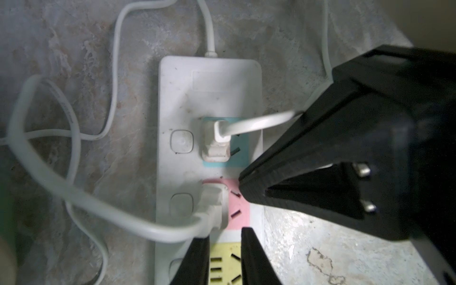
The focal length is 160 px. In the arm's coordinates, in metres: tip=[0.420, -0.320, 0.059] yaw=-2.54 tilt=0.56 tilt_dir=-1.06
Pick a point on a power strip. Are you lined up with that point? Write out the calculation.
Power strip: pixel (206, 88)
Spot straight below the gripper: (224, 223)
Error right in the picture: about -0.014 m
Error up in the picture: about 0.092 m
Picture right, in the arm's axes = (cos(yaw), sin(yaw)) = (cos(-2.54), sin(-2.54)) = (-0.824, -0.566)
Picture up, in the arm's axes = (-sin(yaw), cos(yaw)) = (0.566, -0.824)
Move = error right * picture right + error up * picture up = -0.014 * (-0.824, -0.566) + 0.092 * (0.566, -0.824) = (0.064, -0.068) m
Goal = tip + move = (0.420, -0.320) + (0.064, -0.068) = (0.484, -0.388) m
Distance to move = sqrt(0.064^2 + (-0.068)^2) = 0.093 m
Lined up (within 0.02 m)? 0.093 >= 0.02, so no
